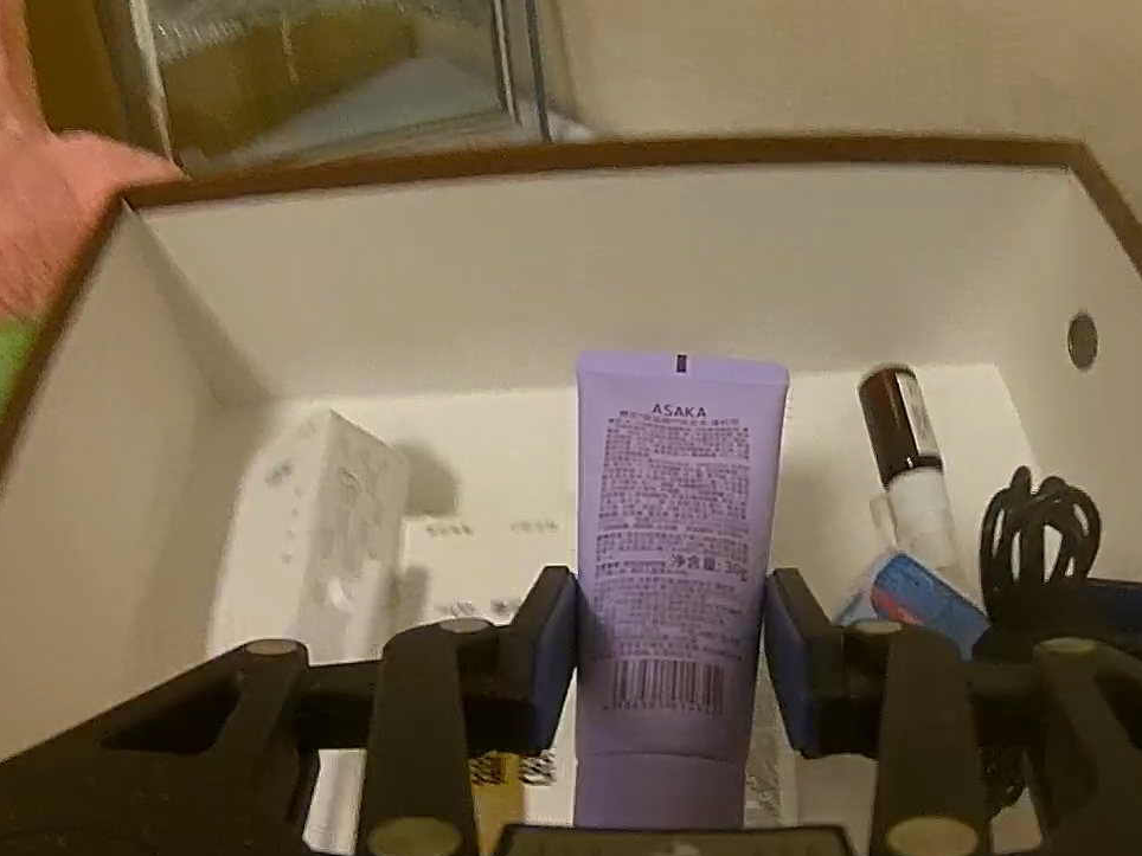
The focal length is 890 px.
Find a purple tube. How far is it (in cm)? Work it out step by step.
Location: (675, 430)
Opposite edges: (582, 590), (761, 590)
Size in pixels = 761 - 582 = 179 px
True size ≈ 3.1 cm
Depth = focal length · true size / size in pixels = 890 · 3.1 / 179 = 15.4 cm
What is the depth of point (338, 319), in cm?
30.6
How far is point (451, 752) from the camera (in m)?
0.075
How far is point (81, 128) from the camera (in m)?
0.363
